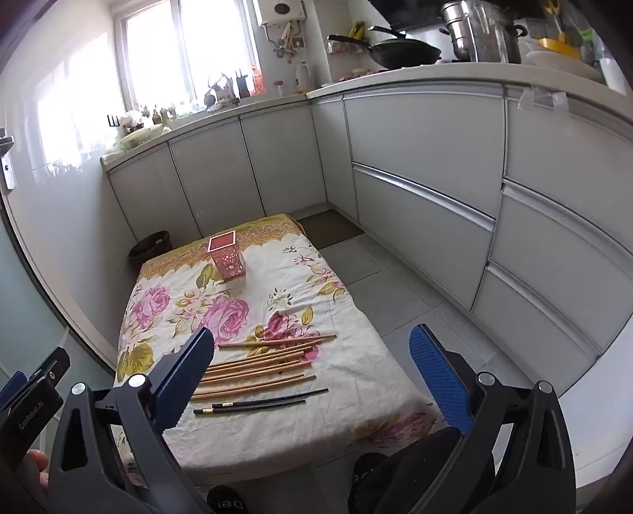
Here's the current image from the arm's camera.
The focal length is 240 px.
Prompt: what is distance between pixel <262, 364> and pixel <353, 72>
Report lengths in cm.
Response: 178.0

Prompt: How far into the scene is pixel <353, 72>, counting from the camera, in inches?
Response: 51.1

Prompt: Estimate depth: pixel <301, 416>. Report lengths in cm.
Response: 31.5

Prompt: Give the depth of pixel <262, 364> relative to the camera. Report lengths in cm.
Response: 40.5

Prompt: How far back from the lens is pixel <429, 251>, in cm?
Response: 78.0

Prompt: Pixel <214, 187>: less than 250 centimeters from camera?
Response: yes

